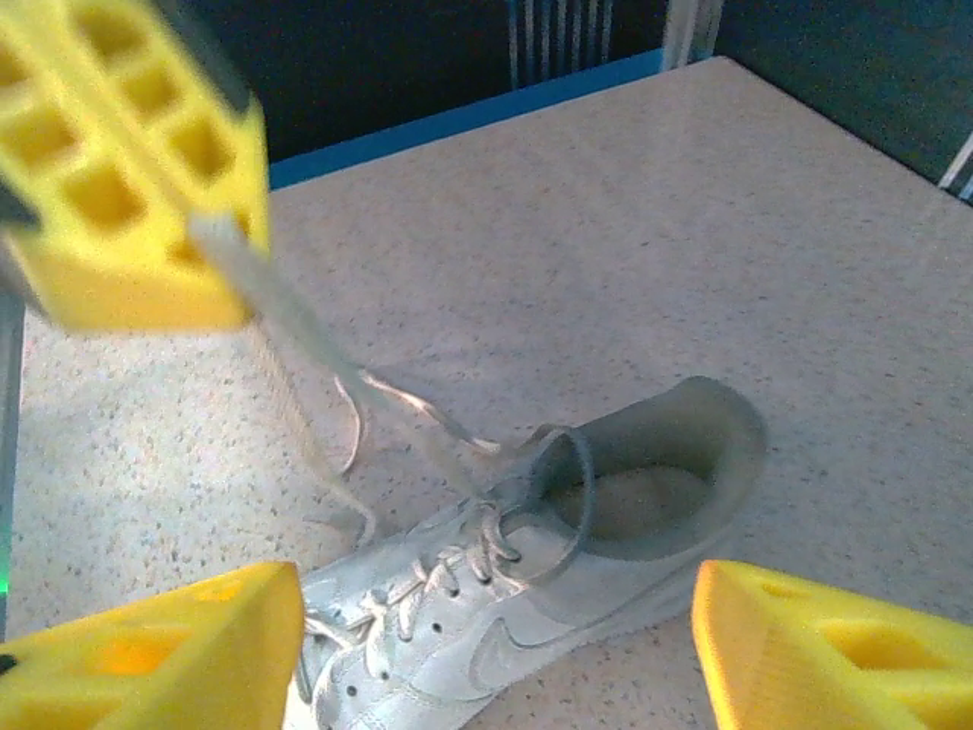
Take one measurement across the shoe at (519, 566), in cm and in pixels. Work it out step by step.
Actual size: about 6.8 cm
Endpoints: (484, 498), (564, 653)
Size in the image = sqrt((564 - 484)^2 + (653 - 498)^2) = 174 px
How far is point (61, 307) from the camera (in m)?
0.107
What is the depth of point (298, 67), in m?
0.535
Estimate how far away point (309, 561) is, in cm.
32.0
